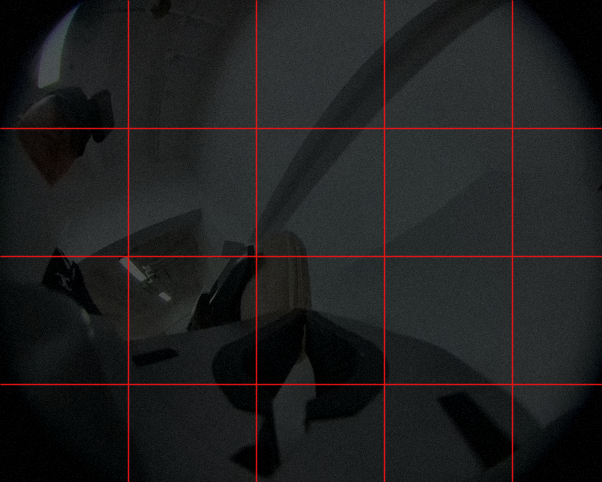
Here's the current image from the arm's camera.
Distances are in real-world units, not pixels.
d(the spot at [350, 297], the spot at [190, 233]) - 417 cm.
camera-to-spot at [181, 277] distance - 403 cm.
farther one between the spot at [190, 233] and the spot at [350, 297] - The spot at [190, 233].
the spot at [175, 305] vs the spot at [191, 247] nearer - The spot at [191, 247].
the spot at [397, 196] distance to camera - 71 cm.
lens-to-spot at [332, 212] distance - 99 cm.
